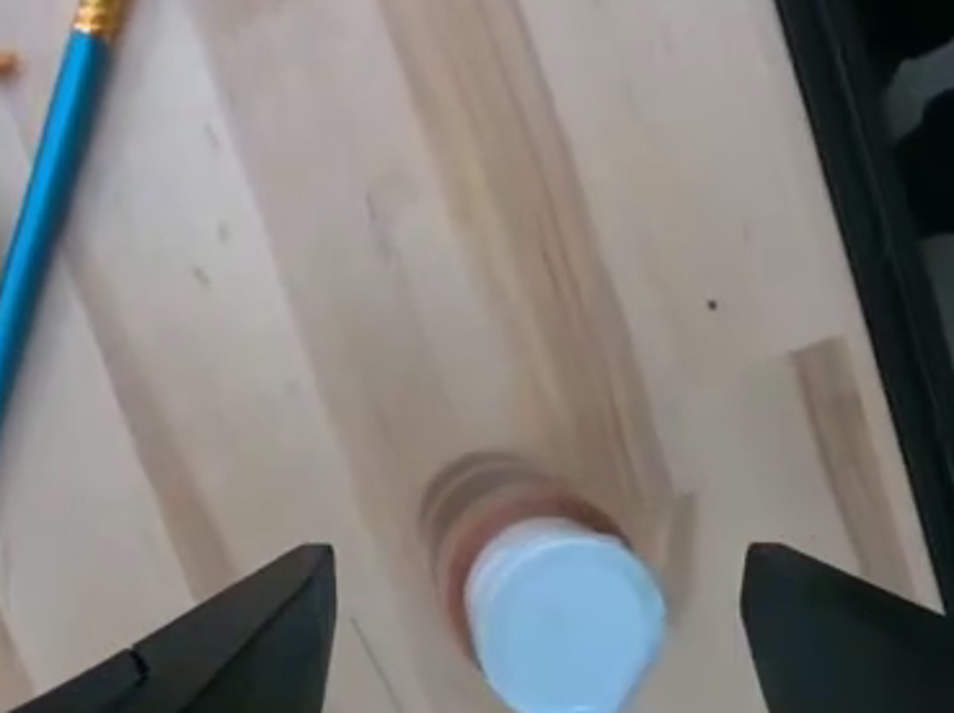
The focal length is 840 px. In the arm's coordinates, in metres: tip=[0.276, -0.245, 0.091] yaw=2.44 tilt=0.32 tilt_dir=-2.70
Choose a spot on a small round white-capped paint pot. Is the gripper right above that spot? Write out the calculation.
Small round white-capped paint pot: at (546, 618)
Going straight down, the gripper lands at: (539, 566)
Error right in the image ≈ 0.001 m
Error up in the image ≈ -0.007 m
Image right, in the arm's axes = (cos(yaw), sin(yaw)) = (cos(2.44), sin(2.44)) = (-0.764, 0.645)
Image up, in the arm's axes = (-sin(yaw), cos(yaw)) = (-0.645, -0.764)
Move = error right × image right + error up × image up = 0.001 × (-0.764, 0.645) + (-0.007) × (-0.645, -0.764) = (0.004, 0.006) m
Goal = tip + move = (0.276, -0.245) + (0.004, 0.006) = (0.280, -0.239) m
Length of the move = √(0.004² + 0.006²) = 0.007 m
Lined up (within 0.02 m)? 0.007 < 0.02, so yes
